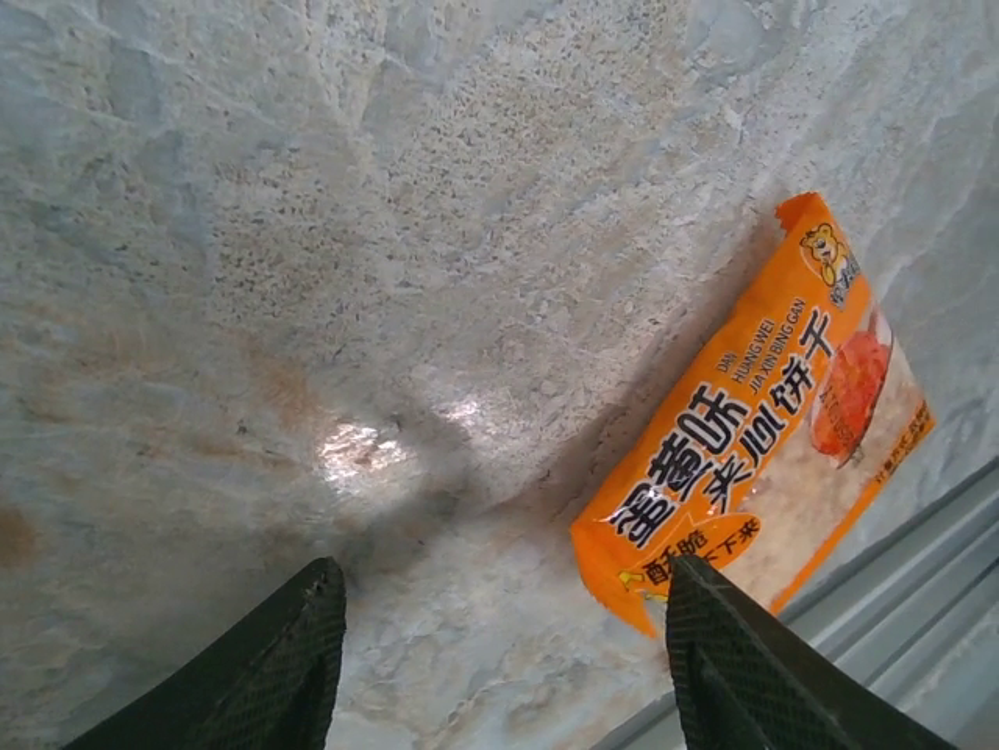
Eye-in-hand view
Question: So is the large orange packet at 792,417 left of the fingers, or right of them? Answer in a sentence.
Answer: The large orange packet at 792,417 lies to the gripper's right.

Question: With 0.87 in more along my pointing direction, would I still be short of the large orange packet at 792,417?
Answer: yes

